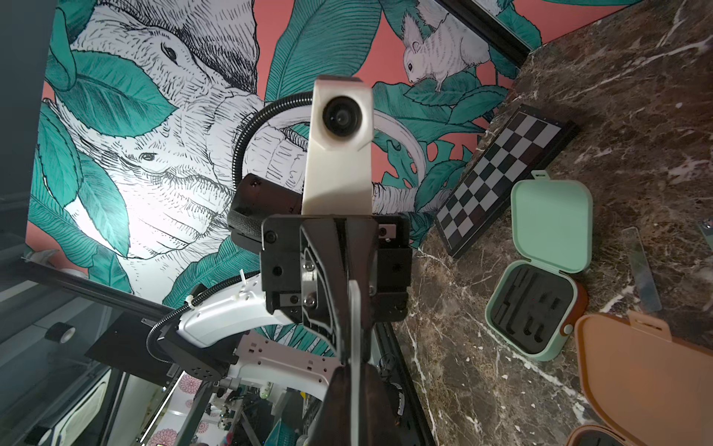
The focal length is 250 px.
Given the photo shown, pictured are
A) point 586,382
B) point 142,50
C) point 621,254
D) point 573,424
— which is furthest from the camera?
point 142,50

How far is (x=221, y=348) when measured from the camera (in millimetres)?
402

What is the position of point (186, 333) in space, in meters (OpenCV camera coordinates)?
(-0.234, 0.137, 0.351)

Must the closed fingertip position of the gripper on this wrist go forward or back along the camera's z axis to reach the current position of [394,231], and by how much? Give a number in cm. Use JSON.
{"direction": "forward", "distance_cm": 8.6}

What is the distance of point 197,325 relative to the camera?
1.131 feet

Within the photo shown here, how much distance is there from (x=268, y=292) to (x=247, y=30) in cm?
62.0

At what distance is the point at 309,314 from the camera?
0.15 meters

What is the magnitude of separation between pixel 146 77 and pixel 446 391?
2.814ft

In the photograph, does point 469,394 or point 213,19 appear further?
point 213,19

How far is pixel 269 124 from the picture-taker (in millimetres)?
618

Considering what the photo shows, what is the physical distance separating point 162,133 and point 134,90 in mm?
94

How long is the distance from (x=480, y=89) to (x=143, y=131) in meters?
0.85

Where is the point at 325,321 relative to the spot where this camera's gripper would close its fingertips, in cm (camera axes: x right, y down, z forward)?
(-1.5, -0.4, 3.9)

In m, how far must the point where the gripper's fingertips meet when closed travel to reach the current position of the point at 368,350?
0.009

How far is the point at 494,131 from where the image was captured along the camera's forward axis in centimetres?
59.6

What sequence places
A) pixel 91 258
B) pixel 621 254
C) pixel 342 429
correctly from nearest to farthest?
pixel 342 429
pixel 621 254
pixel 91 258

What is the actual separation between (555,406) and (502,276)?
161mm

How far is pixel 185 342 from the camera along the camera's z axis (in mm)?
363

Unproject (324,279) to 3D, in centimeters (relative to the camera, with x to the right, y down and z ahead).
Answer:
(-1.4, 2.2, 11.9)

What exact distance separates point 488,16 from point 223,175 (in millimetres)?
743

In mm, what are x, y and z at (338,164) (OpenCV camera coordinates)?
(-10, -40, 166)

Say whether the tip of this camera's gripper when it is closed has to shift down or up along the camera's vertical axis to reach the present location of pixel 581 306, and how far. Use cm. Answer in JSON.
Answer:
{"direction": "down", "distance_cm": 3.3}

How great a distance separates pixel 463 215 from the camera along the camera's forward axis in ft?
1.73

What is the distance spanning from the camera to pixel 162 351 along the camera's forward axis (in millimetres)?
377

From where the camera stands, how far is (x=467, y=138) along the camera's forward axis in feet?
2.27

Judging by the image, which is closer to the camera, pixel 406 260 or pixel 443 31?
pixel 406 260

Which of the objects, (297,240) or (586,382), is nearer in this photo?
(297,240)
